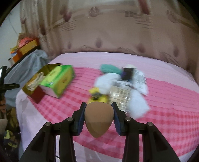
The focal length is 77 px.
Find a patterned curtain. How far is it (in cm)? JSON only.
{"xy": [112, 35], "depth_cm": 38.4}
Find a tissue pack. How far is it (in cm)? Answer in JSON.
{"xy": [58, 81], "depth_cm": 23.0}
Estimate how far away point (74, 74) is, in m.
0.32
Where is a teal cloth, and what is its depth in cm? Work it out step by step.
Position in the image: (109, 68)
Endpoints: (100, 68), (122, 70)
Size in pixels = √((122 − 100)² + (70 − 68)²) = 22 px
Real size ≈ 7.8 cm
Depth = focal length × real size / size in pixels = 77 × 7.8 / 22 = 27.3 cm
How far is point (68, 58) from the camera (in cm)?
51.5
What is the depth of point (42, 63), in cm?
76.1
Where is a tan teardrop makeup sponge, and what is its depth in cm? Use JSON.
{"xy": [99, 118], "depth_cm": 9.2}
